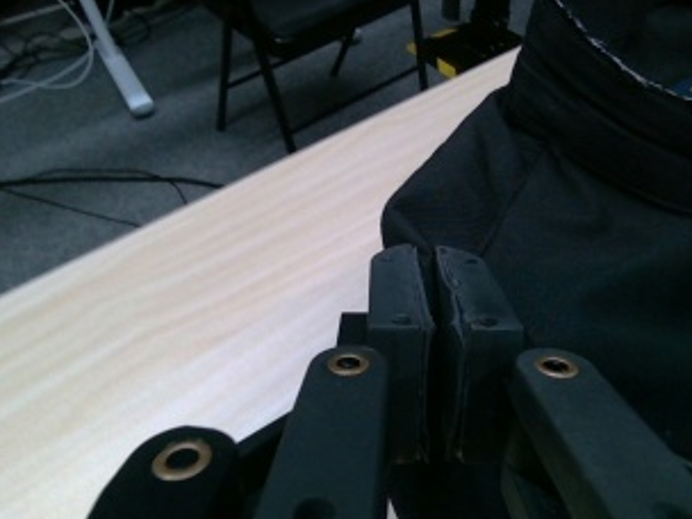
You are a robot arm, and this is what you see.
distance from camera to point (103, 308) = 0.32 m
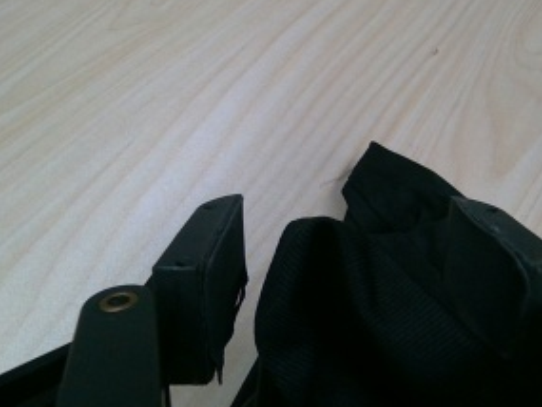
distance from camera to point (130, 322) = 0.07 m
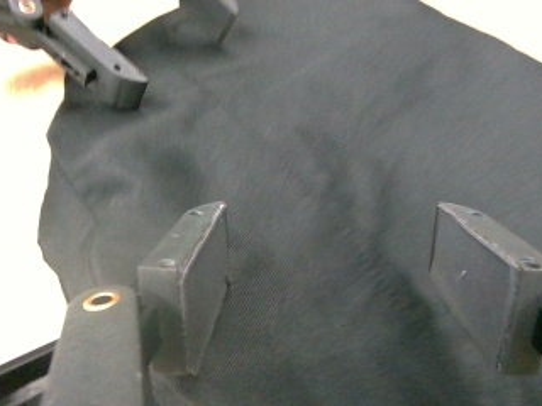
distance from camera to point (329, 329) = 0.11 m
